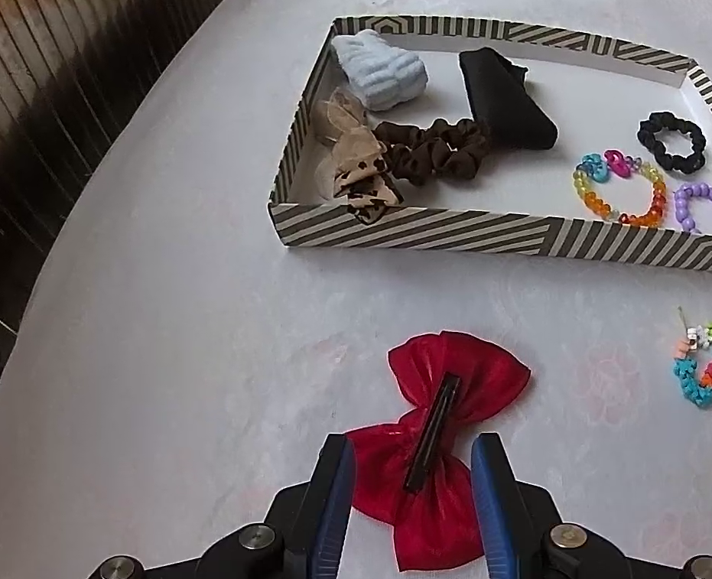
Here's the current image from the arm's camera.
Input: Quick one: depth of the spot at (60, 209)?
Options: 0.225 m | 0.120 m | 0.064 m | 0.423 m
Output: 0.423 m
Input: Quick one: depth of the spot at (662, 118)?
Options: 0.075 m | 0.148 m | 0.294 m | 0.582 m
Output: 0.294 m
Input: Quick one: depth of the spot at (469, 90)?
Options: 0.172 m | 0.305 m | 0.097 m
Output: 0.305 m
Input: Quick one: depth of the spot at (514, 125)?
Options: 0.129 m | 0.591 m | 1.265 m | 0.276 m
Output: 0.276 m
